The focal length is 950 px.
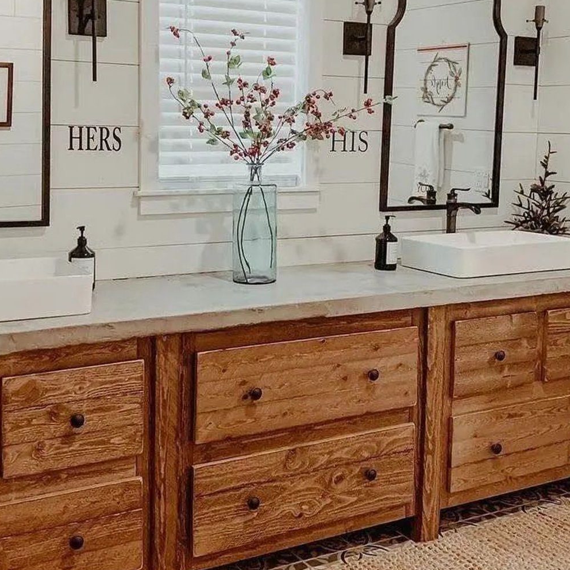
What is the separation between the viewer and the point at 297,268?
10.6 feet

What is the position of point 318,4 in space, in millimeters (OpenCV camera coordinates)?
(112, -936, 3166)

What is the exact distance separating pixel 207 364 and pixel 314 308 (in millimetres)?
357

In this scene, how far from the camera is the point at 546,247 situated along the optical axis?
3.26 m

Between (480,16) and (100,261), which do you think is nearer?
(100,261)

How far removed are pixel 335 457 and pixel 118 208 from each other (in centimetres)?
100

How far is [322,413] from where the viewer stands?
2774 mm

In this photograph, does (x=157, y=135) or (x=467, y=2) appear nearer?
(x=157, y=135)

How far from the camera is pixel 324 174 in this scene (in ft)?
10.8

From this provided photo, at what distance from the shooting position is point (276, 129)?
126 inches

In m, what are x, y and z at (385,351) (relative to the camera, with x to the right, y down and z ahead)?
(0.30, 0.20, 2.87)

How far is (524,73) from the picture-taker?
3716 millimetres

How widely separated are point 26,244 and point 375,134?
1.31m

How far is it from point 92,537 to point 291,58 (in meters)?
1.68

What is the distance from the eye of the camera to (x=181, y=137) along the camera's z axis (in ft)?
9.91

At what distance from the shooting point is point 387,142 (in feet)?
11.2

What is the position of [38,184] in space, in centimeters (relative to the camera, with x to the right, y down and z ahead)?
(-72, -30, 277)

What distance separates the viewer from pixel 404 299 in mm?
2851

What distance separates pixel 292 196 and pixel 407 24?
2.51ft

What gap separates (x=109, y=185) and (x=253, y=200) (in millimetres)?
447

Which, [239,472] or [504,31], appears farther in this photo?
[504,31]
